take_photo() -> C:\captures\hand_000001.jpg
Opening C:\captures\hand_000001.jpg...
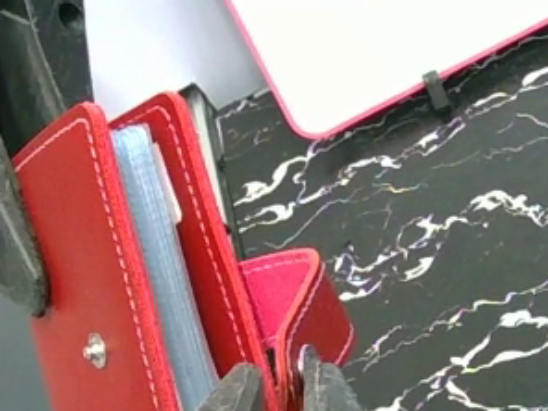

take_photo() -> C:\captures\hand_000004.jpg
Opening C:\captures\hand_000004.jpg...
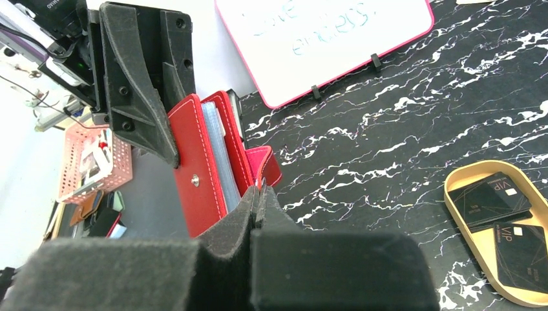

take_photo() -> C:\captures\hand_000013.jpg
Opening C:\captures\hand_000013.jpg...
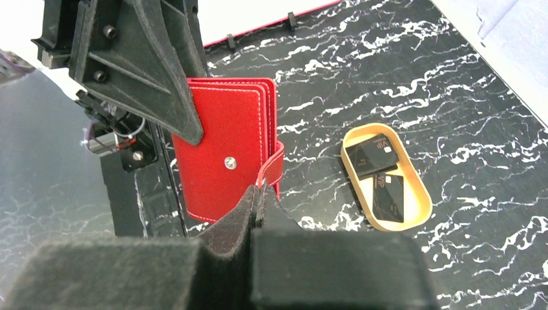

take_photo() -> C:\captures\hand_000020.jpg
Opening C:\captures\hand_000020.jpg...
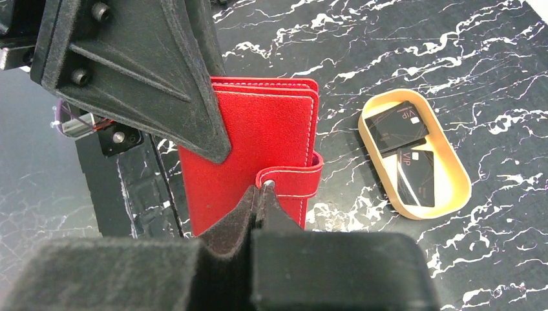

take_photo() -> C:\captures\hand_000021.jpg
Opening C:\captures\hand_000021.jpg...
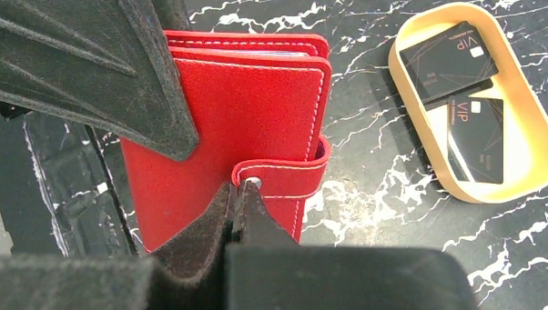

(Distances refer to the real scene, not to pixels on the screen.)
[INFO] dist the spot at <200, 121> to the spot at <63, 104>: 0.04 m
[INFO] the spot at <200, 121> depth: 0.13 m
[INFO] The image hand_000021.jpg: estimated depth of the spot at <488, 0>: 0.43 m
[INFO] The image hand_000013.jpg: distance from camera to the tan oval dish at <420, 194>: 0.47 m
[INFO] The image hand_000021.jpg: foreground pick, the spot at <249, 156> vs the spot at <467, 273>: the spot at <249, 156>
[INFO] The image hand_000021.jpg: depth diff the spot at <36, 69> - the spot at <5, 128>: -0.31 m
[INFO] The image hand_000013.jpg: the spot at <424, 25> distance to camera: 0.65 m
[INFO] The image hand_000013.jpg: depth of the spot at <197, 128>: 0.18 m
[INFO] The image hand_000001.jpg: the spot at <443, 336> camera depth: 0.56 m
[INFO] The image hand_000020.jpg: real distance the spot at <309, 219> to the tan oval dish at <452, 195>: 0.21 m
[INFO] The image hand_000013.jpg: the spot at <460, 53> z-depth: 0.61 m
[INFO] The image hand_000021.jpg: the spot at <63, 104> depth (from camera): 0.12 m
